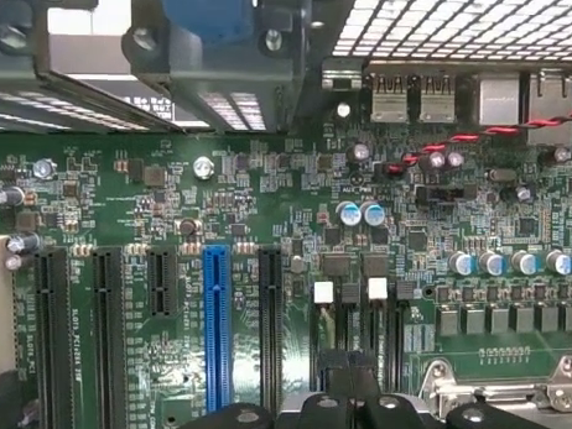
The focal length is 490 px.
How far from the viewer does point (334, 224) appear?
0.628ft

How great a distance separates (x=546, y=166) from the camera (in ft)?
0.623

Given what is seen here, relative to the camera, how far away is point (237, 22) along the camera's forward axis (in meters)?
0.069

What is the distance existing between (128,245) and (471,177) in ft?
0.449

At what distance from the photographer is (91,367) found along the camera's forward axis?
0.196 m

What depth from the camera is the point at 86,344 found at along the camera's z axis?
0.195 metres

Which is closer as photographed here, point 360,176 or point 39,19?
point 39,19

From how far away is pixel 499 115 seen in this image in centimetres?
16.0

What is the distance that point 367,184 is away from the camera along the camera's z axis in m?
0.190

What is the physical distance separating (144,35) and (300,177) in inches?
4.64

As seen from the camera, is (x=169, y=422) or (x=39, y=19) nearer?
(x=39, y=19)

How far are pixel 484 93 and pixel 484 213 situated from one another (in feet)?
0.175

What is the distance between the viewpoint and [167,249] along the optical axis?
0.183 meters

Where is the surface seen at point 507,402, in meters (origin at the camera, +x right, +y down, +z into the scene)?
(0.090, 0.077, 0.193)

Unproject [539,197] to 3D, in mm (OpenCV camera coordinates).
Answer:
(104, -7, 191)

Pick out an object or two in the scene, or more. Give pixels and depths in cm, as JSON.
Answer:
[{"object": "motherboard", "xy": [301, 218], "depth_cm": 19.1}]

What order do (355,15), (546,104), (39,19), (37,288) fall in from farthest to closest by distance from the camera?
(37,288), (546,104), (355,15), (39,19)

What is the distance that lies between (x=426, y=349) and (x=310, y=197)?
0.078 metres
